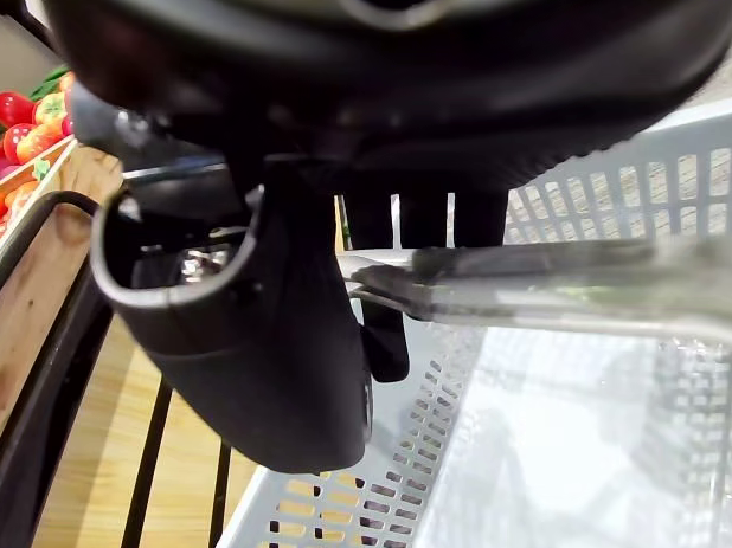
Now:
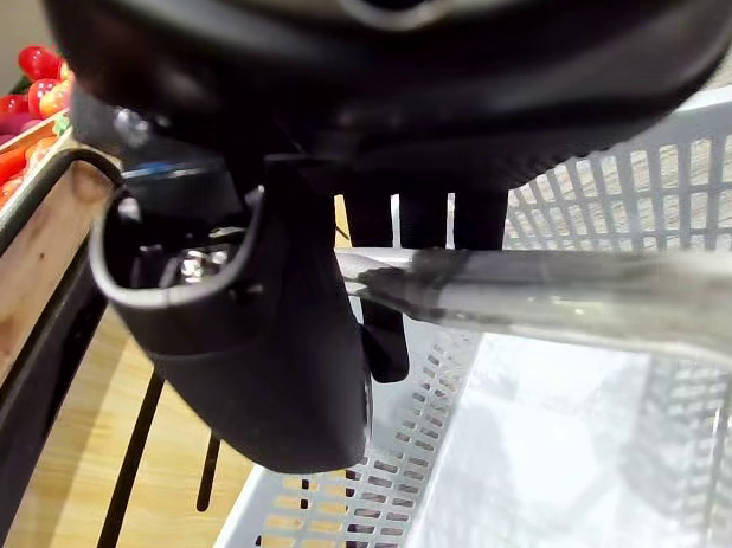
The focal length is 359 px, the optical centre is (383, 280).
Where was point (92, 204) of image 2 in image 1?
[79, 245]
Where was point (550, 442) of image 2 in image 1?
[566, 443]
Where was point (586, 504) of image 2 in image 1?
[610, 503]
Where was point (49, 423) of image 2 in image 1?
[50, 476]
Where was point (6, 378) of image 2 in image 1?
[2, 433]
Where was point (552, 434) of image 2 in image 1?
[567, 435]
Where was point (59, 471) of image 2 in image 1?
[65, 526]
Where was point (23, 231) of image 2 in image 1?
[9, 279]
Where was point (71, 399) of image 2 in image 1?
[71, 449]
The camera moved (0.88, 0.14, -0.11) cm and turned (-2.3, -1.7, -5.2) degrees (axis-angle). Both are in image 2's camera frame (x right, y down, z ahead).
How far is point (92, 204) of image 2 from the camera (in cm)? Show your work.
Same point in image 1: (79, 245)
Lens distortion: small
With the camera's turn undone = (79, 245) rotated by (2.3, 1.7, 5.2) degrees = (100, 205)
Disparity in x = 100 − 92 = 8 px, too small to triangulate
Estimated depth ≈ 40.4 cm
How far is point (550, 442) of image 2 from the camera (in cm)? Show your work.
Same point in image 1: (566, 443)
Lens distortion: small
With the camera's turn undone = (566, 443) rotated by (2.3, 1.7, 5.2) degrees = (561, 444)
Disparity in x = 561 − 550 = 11 px
Pixels from centre = 561 − 383 = 178 px
Depth = (focal length × move right − pixels from centre × move ahead) ÷ disparity = (359 × 0.88 − 178 × (-0.11)) ÷ 11 = (315.92 − (-19.58)) ÷ 11 = 335.5 ÷ 11 = 30.5 cm
